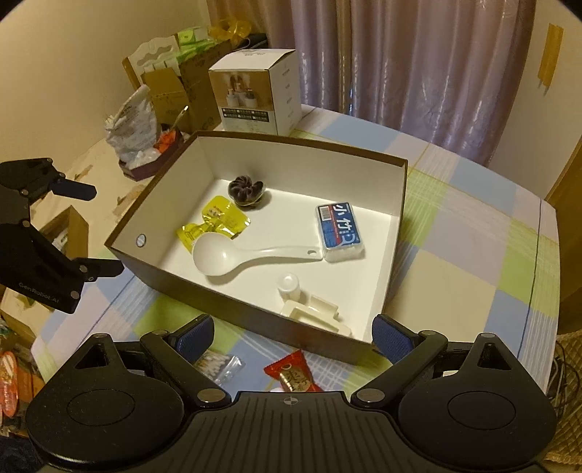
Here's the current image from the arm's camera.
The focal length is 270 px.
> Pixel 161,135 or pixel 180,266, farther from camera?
pixel 161,135
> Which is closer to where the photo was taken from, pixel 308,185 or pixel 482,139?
pixel 308,185
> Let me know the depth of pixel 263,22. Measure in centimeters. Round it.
118
